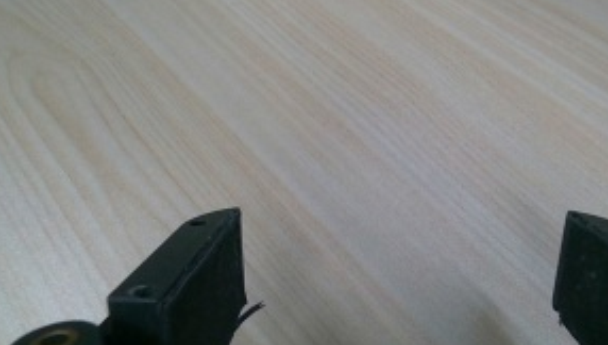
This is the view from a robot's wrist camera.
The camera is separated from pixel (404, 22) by 168 mm.
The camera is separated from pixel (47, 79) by 170 mm.
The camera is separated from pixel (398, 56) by 161 mm.
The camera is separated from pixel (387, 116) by 150 mm.
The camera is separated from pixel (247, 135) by 152 mm.
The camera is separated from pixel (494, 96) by 149 mm.
